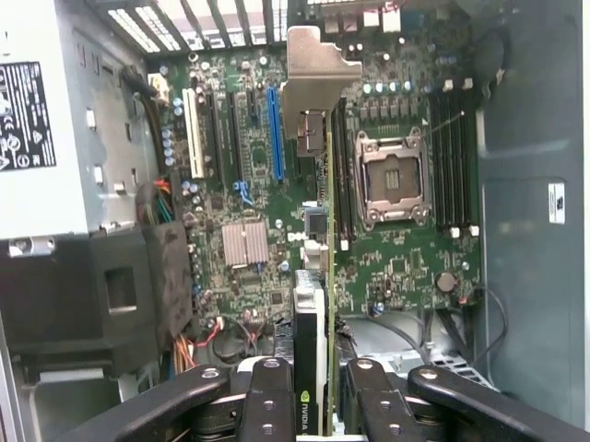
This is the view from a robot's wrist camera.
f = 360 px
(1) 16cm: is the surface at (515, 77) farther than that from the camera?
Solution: Yep.
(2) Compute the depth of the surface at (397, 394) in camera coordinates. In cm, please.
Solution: 8.9
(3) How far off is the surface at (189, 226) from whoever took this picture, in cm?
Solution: 37.5
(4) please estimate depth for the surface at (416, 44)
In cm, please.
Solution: 36.5
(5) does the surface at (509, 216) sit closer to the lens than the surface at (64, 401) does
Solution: Nope.
